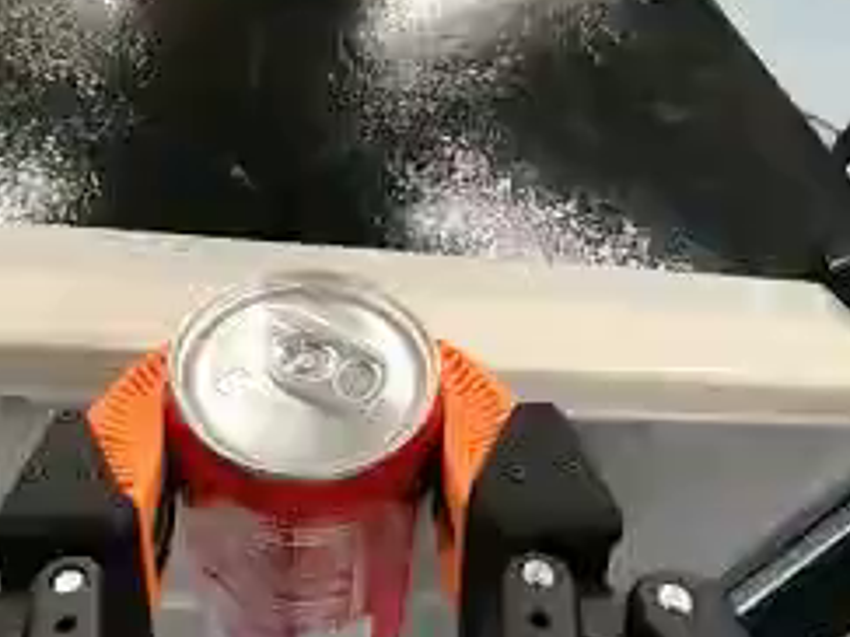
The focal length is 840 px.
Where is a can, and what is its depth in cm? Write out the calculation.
Location: (309, 400)
Endpoints: (183, 493), (418, 493)
Size in the image = 418 - 183 = 235 px
Physical size ≈ 4.7 cm
Depth = focal length * physical size / size in the image = 840 * 4.7 / 235 = 16.8 cm
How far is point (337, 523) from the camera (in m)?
0.16
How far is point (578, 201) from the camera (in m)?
0.33
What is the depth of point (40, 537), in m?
0.13
